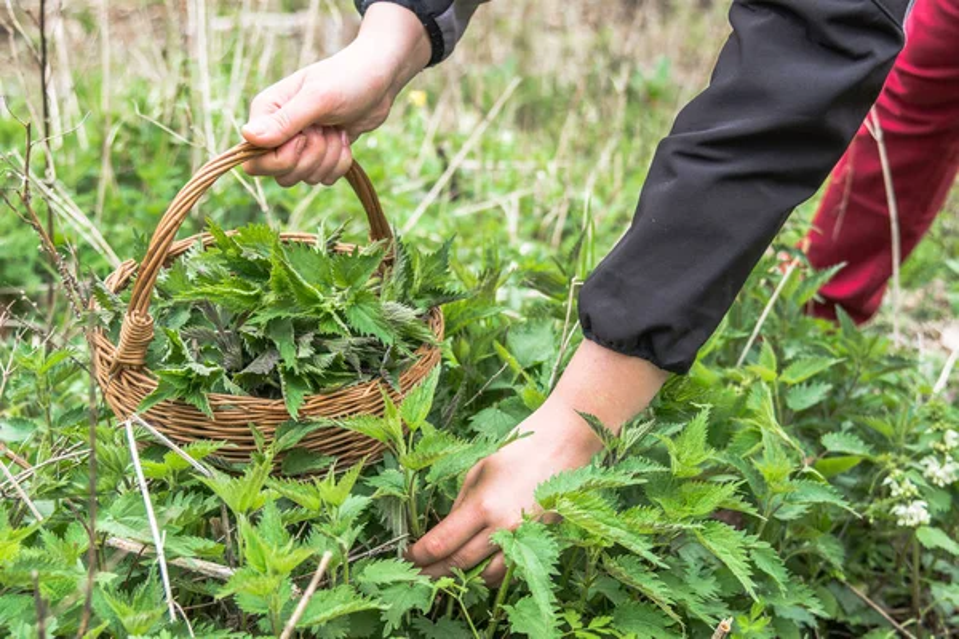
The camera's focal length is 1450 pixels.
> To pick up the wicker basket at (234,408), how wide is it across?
Roughly 22.6 centimeters.
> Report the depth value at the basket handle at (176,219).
Around 100.7 centimeters.
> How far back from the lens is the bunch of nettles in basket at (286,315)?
Around 103.9 centimeters.
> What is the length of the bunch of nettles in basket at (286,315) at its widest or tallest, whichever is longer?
Best guess, 25.7 centimeters.
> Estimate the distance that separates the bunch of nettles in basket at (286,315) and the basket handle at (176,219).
About 10.3 centimeters, straight-line.
